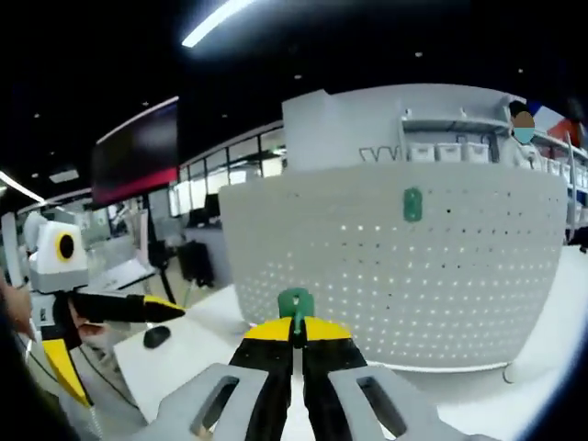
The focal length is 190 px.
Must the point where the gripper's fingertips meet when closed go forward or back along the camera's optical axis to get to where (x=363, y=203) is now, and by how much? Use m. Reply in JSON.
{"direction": "forward", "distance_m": 0.133}

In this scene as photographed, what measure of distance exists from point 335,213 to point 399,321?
207 mm

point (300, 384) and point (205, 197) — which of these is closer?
point (300, 384)

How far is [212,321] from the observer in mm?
496

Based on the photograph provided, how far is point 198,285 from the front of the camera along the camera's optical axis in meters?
2.355

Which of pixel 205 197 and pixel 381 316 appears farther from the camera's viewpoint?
pixel 205 197

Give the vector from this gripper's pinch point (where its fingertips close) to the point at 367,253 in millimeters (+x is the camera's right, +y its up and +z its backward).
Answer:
(91, 17, -144)

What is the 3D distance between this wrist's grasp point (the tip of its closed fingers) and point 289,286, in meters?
0.248

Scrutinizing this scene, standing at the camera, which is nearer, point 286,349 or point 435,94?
point 286,349

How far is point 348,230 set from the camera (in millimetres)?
281

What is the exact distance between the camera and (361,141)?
2446mm

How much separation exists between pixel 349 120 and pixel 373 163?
2.720m

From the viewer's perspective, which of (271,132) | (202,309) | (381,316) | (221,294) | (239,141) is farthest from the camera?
(239,141)

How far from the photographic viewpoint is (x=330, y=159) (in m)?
2.580

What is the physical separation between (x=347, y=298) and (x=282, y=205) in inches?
7.65

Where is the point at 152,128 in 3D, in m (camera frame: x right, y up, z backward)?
(-0.544, 0.373, -0.511)

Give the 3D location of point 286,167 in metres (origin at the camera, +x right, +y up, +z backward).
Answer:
(-0.166, 0.883, -2.793)

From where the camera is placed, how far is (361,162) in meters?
2.524

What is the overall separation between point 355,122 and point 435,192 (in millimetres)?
2726

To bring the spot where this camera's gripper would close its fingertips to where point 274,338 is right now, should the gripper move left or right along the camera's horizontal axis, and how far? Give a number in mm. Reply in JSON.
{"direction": "left", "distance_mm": 22}

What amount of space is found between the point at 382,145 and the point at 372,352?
2.636 m

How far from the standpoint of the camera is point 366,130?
2.373 metres

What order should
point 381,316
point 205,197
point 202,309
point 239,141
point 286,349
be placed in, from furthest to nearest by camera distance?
point 239,141 → point 205,197 → point 202,309 → point 381,316 → point 286,349

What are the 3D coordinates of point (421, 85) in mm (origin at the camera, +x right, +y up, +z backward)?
(1711, 1955, -1735)

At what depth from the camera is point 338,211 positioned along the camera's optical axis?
283mm

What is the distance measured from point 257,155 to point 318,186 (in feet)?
13.069

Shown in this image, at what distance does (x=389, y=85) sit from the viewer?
1991mm
